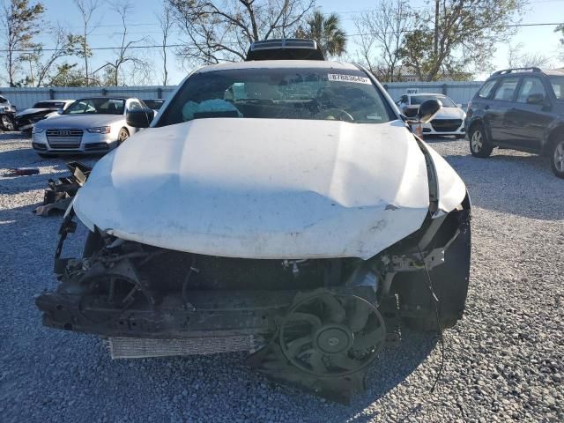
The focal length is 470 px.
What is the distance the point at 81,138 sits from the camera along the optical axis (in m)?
9.82

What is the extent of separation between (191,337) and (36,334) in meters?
1.51

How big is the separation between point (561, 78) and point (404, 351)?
26.4ft

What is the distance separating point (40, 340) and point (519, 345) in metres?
2.89

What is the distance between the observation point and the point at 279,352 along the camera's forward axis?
2.12 metres

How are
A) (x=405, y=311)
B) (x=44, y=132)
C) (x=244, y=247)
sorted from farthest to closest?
(x=44, y=132)
(x=405, y=311)
(x=244, y=247)

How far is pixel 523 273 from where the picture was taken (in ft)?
12.5

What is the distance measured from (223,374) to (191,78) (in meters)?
2.49

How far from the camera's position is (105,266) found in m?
2.06

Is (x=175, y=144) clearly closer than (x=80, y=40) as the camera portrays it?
Yes

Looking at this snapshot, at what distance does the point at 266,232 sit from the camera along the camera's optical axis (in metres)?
1.93

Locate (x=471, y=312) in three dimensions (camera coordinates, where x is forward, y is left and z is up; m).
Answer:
(3.13, -1.27, -0.68)

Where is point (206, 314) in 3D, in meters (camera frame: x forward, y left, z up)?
(2.00, 0.32, -0.44)

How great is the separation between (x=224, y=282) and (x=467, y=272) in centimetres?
130

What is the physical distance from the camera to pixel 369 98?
359cm

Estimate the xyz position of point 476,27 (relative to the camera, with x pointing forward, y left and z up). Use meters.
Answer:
(29.88, -12.45, 11.77)

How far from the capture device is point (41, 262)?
4.20 m

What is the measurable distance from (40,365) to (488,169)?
345 inches

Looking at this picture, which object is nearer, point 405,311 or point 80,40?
point 405,311

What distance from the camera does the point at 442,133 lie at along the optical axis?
1433 centimetres

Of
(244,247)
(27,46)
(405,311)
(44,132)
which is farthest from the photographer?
(27,46)

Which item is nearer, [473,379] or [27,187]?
[473,379]

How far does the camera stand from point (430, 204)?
7.13ft
